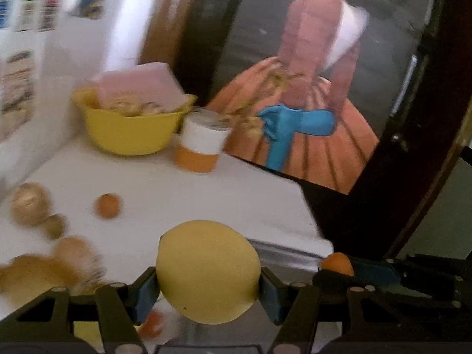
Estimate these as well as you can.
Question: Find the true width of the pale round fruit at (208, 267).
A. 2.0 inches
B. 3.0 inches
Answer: A.

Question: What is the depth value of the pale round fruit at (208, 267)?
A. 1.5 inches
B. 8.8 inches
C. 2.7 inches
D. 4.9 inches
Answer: D.

